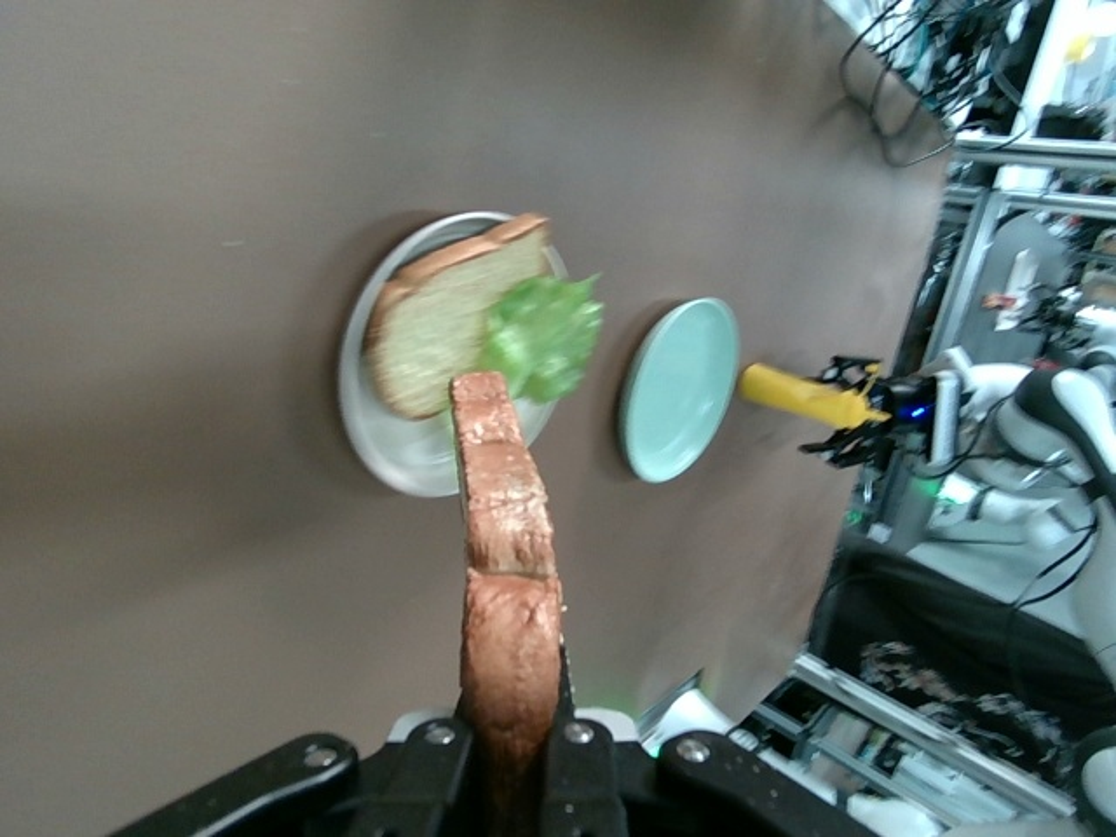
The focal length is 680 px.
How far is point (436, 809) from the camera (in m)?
0.09
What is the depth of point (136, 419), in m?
0.34
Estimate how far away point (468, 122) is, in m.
0.44
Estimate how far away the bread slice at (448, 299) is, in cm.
44.1
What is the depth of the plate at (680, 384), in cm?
71.2
